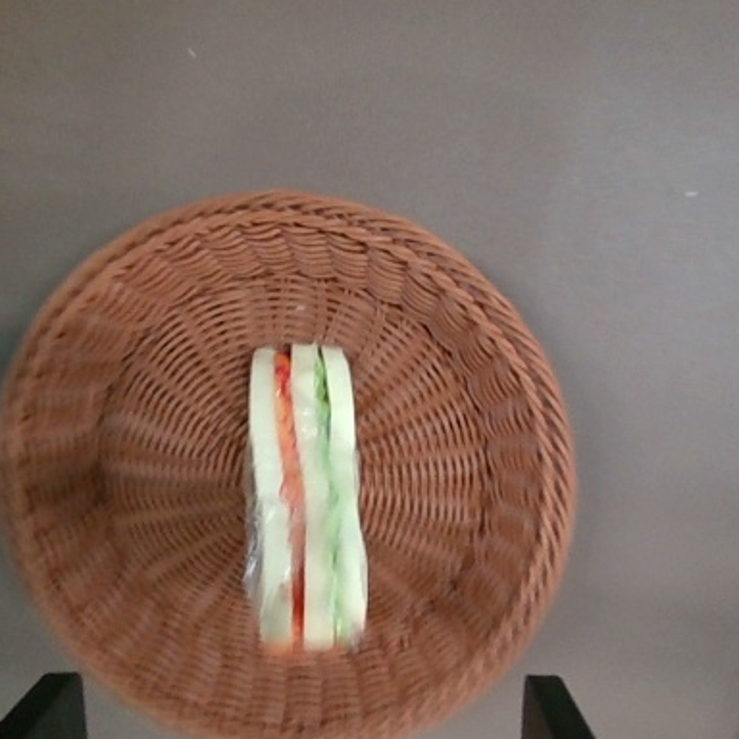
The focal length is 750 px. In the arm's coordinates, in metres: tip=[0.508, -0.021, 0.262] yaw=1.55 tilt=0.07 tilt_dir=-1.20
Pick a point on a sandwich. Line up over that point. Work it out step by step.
Sandwich: at (305, 499)
Where the gripper would land: (360, 486)
Error right in the image: about -0.024 m
Error up in the image: about -0.001 m
Image right, in the arm's axes = (cos(yaw), sin(yaw)) = (cos(1.55), sin(1.55)) = (0.021, 1.000)
Image up, in the arm's axes = (-sin(yaw), cos(yaw)) = (-1.000, 0.021)
Move = error right * image right + error up * image up = -0.024 * (0.021, 1.000) + (-0.001) * (-1.000, 0.021) = (0.000, -0.024) m
Target = tip + move = (0.508, -0.021) + (0.000, -0.024) = (0.508, -0.045) m
Length of the move = sqrt(0.000^2 + (-0.024)^2) = 0.024 m
Already lined up (within 0.02 m)? 0.024 >= 0.02, so no
